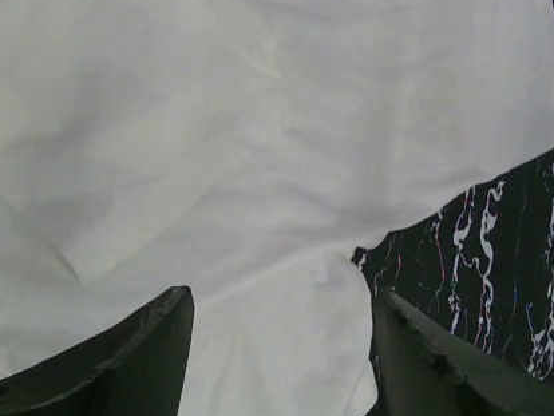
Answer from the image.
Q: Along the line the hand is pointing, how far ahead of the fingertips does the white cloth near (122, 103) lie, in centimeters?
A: 16.8 cm
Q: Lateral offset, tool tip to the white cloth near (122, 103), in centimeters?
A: left 9.6 cm
